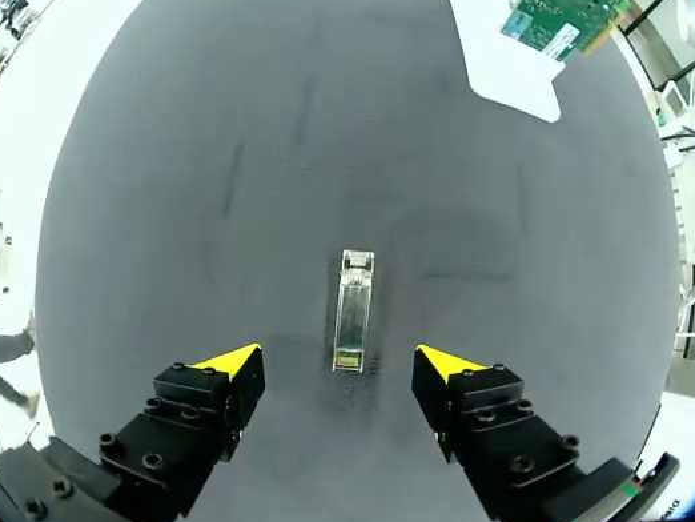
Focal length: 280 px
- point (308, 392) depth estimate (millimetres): 126
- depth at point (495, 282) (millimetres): 137
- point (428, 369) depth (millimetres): 97
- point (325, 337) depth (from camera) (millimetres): 129
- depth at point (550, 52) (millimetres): 110
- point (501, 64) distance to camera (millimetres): 143
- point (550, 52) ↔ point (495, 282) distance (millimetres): 163
